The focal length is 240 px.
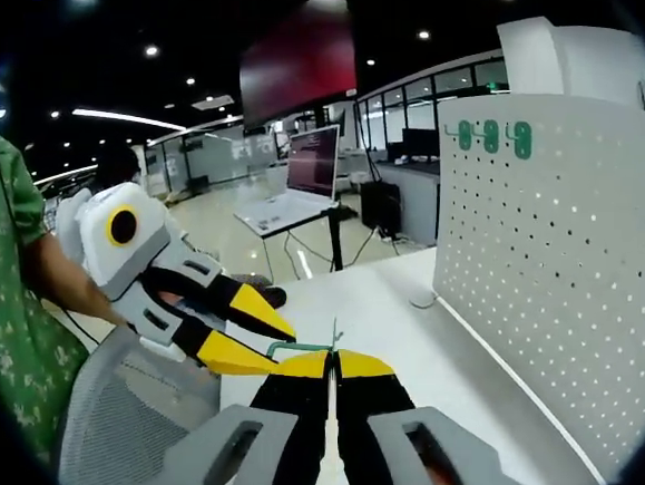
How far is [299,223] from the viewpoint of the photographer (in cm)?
65.7

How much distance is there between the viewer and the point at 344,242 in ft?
8.57

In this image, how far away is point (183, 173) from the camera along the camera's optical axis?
5.23 metres

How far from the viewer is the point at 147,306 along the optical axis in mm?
125

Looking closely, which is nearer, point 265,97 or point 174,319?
point 174,319

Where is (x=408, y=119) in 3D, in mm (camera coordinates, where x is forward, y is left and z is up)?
(4188, -1762, 2559)

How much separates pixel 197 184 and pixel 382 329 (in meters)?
6.13

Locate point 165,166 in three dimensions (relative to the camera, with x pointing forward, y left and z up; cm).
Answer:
(509.5, 427.1, 203.0)

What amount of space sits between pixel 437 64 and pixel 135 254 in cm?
471.0

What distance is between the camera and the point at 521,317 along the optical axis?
0.22 metres

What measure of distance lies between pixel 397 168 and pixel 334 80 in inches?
83.28

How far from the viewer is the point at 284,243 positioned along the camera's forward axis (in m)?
2.88

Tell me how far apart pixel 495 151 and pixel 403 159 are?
100.93 inches

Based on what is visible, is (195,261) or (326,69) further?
(326,69)

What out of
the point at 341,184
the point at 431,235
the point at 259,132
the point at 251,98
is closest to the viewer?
the point at 251,98

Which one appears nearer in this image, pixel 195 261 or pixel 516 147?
pixel 195 261

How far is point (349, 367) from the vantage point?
8.6cm

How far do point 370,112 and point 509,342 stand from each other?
238.56 inches

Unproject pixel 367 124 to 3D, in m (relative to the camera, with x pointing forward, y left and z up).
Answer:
(5.345, -1.103, 2.991)

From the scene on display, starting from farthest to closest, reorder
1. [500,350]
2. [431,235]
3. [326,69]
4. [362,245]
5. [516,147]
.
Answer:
[362,245] → [431,235] → [326,69] → [500,350] → [516,147]

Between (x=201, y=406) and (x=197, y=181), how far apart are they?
240.28 inches

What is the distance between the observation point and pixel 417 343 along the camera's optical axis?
0.34 meters

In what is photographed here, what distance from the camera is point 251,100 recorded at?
75.1 centimetres
